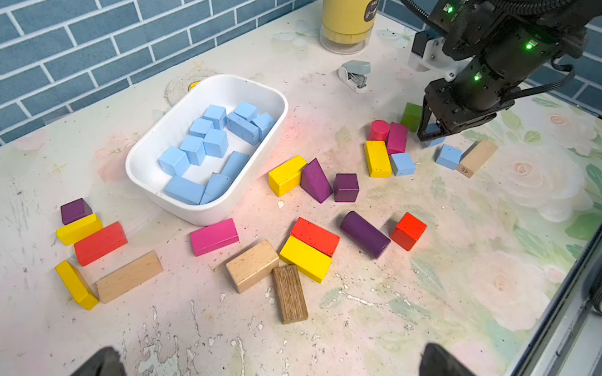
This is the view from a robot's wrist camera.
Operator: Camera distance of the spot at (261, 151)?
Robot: The spot at (261, 151) sits 41.4cm from the camera.
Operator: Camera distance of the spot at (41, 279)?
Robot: The spot at (41, 279) sits 35.3cm from the camera.
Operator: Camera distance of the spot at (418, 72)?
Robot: The spot at (418, 72) sits 63.0cm from the camera.
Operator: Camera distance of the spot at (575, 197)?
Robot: The spot at (575, 197) sits 48.7cm from the camera.
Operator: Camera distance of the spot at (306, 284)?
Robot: The spot at (306, 284) sits 37.9cm from the camera.
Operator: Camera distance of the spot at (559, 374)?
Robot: The spot at (559, 374) sits 35.6cm from the camera.
